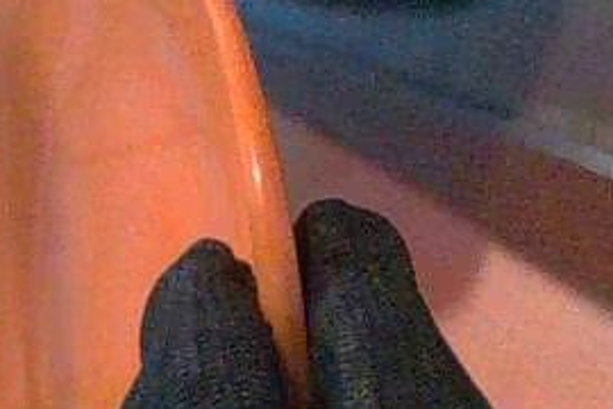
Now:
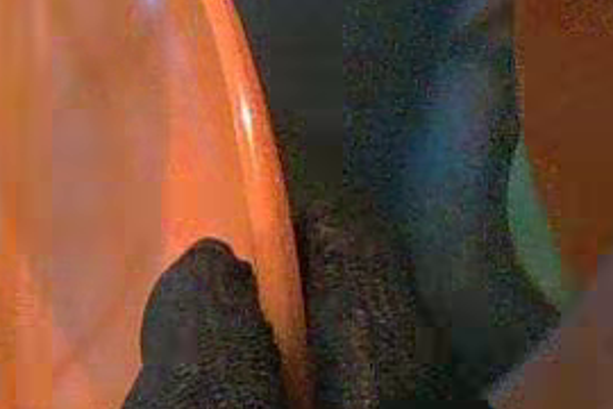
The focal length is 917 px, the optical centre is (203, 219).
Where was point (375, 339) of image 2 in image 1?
on the gripper
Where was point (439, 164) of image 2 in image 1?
out of view
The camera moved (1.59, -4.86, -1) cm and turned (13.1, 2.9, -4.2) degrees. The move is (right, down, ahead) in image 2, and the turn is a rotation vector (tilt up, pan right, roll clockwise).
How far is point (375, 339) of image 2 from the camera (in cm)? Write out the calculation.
In image 1: it moves with the camera, so can't triangulate
Estimated depth: about 7.3 cm
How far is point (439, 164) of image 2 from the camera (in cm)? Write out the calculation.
In image 1: out of view, so can't triangulate
Estimated depth: about 47.4 cm
